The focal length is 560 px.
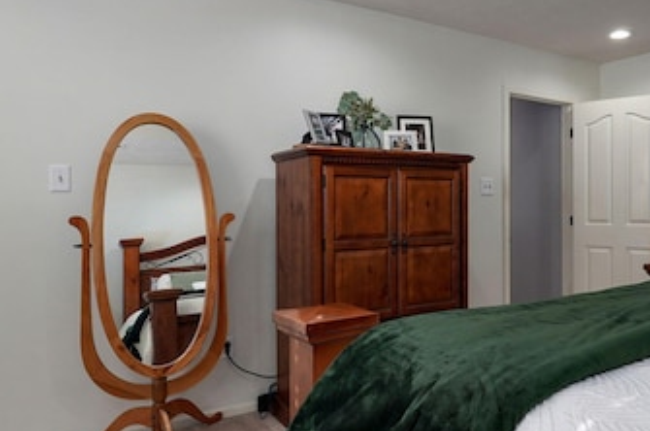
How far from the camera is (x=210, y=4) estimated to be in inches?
124

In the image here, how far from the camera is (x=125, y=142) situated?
112 inches

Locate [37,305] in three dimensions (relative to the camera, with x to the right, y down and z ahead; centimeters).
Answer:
(-128, 41, 283)

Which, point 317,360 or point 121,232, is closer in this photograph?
point 317,360

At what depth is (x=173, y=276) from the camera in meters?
2.87

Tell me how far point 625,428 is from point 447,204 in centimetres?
239

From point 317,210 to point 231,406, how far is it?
1.21 m

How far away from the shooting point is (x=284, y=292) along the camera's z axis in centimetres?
317

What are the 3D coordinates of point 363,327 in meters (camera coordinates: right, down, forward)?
(0.12, 0.31, 1.54)

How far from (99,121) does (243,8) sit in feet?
3.20

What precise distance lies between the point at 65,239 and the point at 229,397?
1.15m

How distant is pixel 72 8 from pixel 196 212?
1097 mm

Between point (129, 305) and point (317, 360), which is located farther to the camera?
point (129, 305)

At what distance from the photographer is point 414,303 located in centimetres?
307

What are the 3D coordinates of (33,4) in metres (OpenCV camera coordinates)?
(-1.28, -0.95, 2.80)

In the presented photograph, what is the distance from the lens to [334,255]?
2854mm

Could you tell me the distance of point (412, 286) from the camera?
3.07 m

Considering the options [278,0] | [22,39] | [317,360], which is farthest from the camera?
[278,0]

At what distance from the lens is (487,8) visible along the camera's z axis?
340cm

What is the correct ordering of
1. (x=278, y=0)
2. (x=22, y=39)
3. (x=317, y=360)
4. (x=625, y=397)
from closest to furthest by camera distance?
1. (x=625, y=397)
2. (x=317, y=360)
3. (x=22, y=39)
4. (x=278, y=0)

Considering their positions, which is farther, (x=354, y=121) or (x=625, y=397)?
(x=354, y=121)

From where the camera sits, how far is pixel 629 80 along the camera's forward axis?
4.28m

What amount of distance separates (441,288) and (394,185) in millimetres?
662
